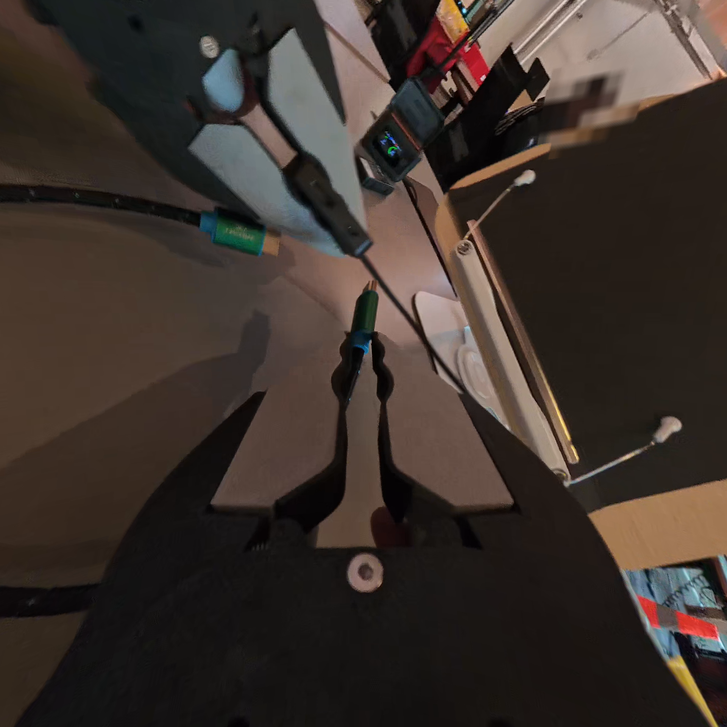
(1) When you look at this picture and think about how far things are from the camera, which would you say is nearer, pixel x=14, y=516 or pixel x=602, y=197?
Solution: pixel x=14, y=516
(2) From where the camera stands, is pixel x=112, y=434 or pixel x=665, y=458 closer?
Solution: pixel x=112, y=434
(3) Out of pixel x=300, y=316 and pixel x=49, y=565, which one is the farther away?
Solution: pixel x=300, y=316
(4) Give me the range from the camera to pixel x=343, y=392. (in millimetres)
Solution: 113 mm
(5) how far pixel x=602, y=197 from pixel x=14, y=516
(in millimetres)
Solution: 397 mm
